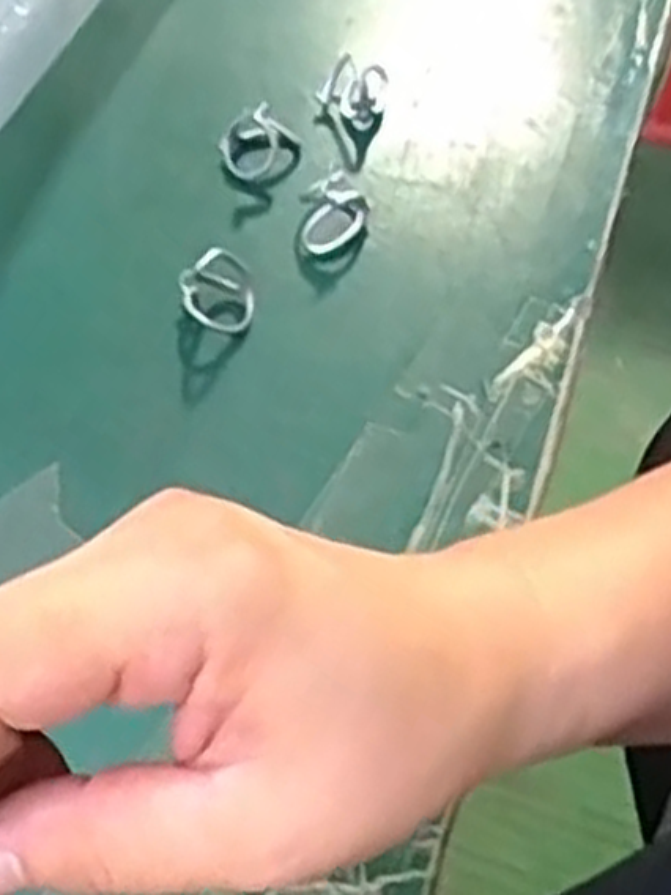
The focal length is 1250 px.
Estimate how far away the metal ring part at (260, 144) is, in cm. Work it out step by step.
Edge pixels: (227, 177), (284, 124)
Real size ≈ 2.8 cm
Apparent size = √((284 − 227)² + (177 − 124)²) = 78 px
Depth = focal length × real size ÷ apparent size = 1250 × 2.8 ÷ 78 = 44.9 cm
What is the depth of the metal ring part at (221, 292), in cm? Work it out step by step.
Edge pixels: (219, 246), (219, 334)
Real size ≈ 2.8 cm
Apparent size = 334 − 246 = 88 px
Depth = focal length × real size ÷ apparent size = 1250 × 2.8 ÷ 88 = 39.8 cm
